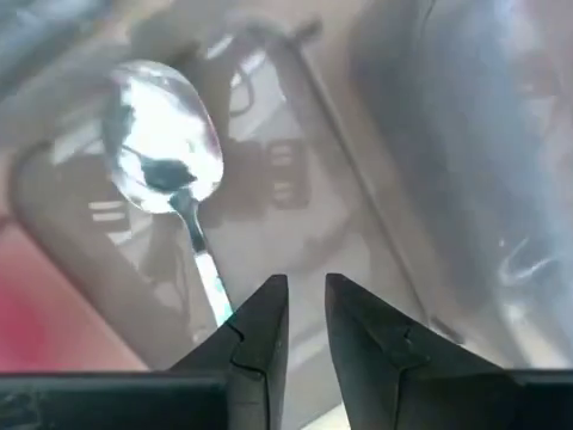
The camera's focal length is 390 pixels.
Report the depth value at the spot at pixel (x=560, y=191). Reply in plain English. Roughly 0.195 metres.
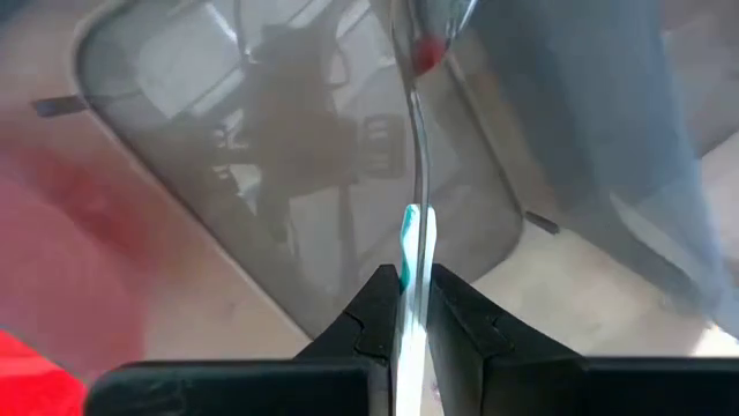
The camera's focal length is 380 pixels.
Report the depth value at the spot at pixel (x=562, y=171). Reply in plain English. Roughly 0.176 metres.
